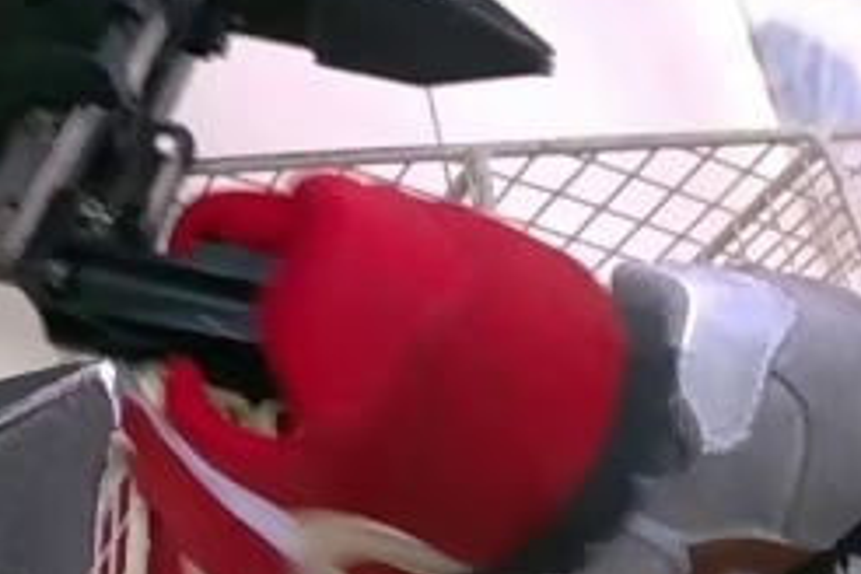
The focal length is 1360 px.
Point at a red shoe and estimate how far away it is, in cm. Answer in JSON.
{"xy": [467, 414], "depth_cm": 19.9}
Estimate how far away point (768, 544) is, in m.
0.248
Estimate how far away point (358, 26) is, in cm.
28.0
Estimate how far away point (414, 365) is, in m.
0.194
